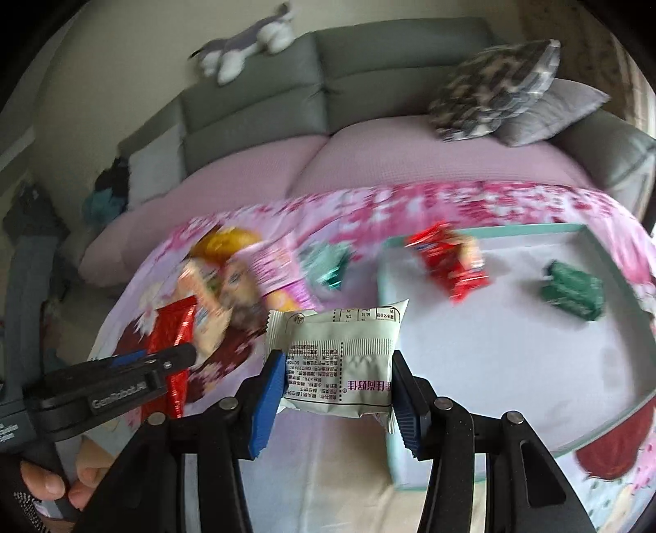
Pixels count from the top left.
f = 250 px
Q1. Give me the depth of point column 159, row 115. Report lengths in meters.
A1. Roughly 0.934 m from the viewpoint.

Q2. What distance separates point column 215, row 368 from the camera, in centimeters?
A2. It's roughly 24.3 cm from the lens.

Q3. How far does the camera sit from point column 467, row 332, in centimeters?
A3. Looks like 19.6 cm.

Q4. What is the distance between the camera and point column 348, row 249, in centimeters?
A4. Roughly 28.1 cm.

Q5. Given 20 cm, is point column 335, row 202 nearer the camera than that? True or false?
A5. false

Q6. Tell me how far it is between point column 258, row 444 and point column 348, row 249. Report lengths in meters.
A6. Close to 0.237 m.

